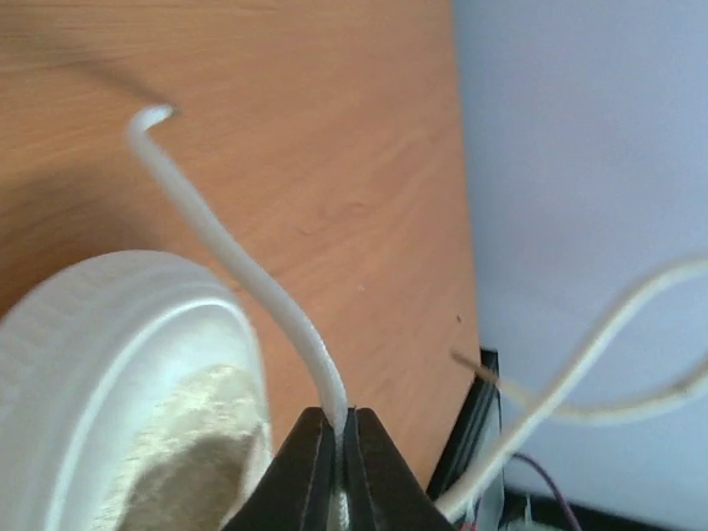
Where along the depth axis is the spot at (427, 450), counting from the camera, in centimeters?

about 47.0 cm

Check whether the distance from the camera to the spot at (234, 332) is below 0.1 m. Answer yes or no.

no

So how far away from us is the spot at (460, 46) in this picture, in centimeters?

about 56.3 cm

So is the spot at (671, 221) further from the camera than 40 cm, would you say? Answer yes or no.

yes

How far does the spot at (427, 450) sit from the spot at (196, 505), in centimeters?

about 34.7 cm

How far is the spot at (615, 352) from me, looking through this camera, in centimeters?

about 64.1 cm

